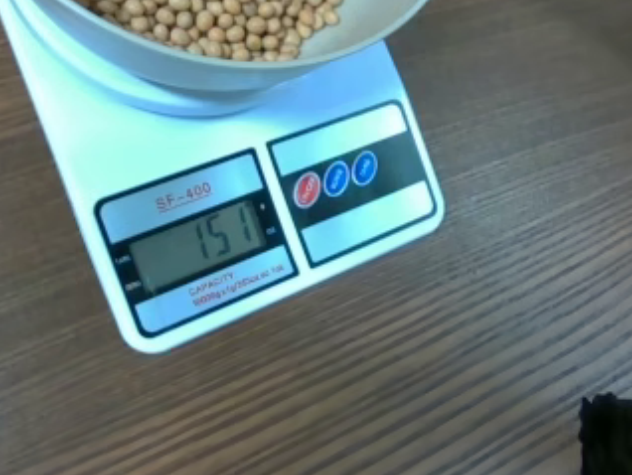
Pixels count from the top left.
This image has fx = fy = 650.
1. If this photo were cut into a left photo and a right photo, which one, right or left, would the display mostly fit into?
left
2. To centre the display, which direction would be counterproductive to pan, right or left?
right
